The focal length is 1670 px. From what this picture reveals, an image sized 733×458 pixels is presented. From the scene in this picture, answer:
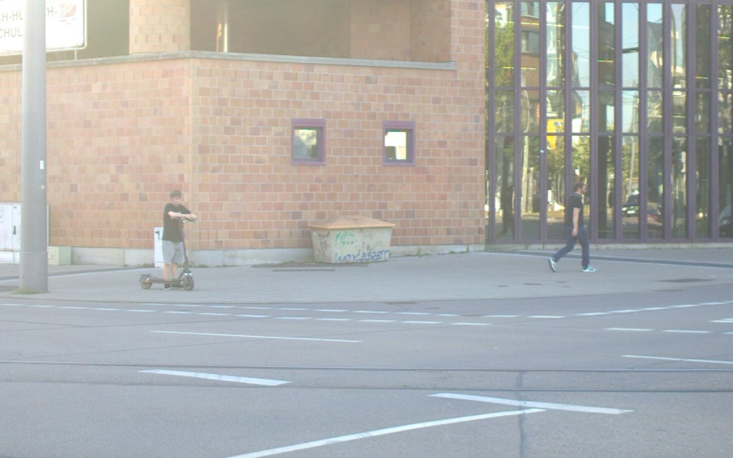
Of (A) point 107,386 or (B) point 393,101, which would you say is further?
(B) point 393,101

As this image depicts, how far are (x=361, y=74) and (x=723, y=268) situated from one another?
9.14 metres

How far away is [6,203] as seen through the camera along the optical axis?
3851cm

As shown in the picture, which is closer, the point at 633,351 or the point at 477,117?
the point at 633,351

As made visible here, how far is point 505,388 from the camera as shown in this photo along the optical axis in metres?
12.9

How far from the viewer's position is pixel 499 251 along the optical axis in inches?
1493

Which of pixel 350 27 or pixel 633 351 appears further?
pixel 350 27

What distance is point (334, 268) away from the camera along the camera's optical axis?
108 feet

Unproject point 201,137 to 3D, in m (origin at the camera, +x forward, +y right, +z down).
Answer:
(35.00, -3.46, -1.90)

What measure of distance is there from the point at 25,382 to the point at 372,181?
79.1ft

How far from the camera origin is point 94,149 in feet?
122

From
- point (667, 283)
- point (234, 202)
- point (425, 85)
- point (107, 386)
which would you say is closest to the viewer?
point (107, 386)

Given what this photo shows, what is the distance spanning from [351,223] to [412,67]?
14.8ft

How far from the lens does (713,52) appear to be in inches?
1588

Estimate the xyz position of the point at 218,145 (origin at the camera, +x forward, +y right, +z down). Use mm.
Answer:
(35064, -3116, -1746)

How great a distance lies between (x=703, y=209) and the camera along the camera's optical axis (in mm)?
40306

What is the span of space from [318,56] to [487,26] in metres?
4.74

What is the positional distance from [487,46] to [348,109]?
13.5ft

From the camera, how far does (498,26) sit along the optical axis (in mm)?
38988

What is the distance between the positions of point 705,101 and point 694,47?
4.75 meters

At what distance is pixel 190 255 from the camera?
28752mm

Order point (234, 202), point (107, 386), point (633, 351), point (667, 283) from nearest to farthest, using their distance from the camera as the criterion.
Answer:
1. point (107, 386)
2. point (633, 351)
3. point (667, 283)
4. point (234, 202)

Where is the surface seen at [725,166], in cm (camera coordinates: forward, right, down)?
(4044, 870, -151)
